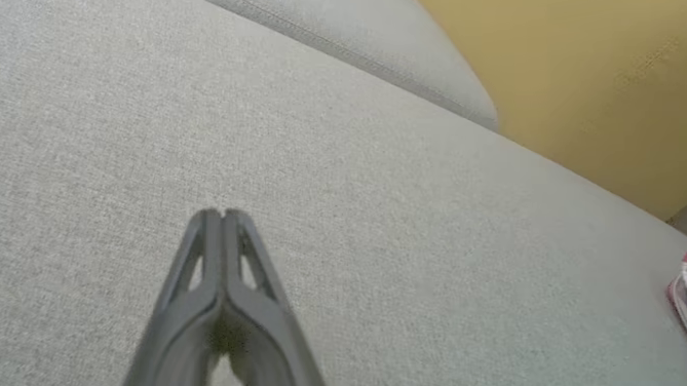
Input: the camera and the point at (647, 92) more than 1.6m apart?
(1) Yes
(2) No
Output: 2
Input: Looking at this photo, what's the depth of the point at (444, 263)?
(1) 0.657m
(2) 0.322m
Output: 2
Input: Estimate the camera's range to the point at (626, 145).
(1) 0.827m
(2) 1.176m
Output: 1
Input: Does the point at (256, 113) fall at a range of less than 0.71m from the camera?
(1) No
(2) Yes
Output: 2
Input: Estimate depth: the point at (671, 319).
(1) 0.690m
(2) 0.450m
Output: 2
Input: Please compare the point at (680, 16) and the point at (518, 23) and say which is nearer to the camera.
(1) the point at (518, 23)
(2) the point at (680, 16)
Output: 2
